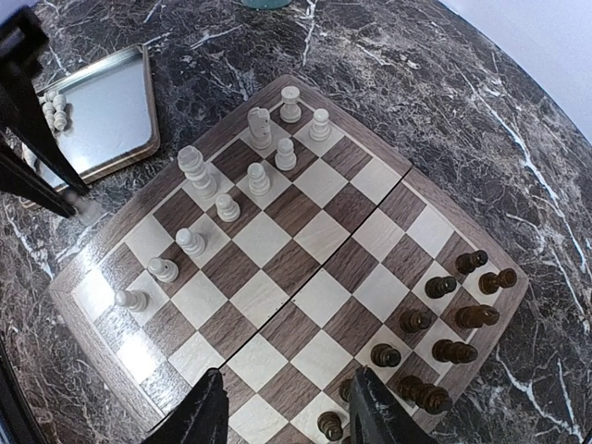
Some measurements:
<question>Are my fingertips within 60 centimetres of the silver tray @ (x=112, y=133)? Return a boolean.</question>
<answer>true</answer>
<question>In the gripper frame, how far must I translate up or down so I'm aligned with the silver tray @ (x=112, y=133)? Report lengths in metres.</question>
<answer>up: 0.048 metres</answer>
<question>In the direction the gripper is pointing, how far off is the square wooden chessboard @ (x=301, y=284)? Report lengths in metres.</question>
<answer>roughly 0.110 metres</answer>
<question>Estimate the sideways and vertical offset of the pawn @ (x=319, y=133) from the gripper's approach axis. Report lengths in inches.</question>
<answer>right: 0.9 inches; up: 1.8 inches</answer>
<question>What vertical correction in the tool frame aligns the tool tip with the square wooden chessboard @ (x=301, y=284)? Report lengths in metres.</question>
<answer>down: 0.041 metres</answer>
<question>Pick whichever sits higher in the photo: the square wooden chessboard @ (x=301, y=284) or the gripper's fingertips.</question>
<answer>the square wooden chessboard @ (x=301, y=284)</answer>
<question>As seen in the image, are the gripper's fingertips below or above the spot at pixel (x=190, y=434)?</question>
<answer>above</answer>
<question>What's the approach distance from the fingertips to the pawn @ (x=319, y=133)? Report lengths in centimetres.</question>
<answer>roughly 18.5 centimetres</answer>
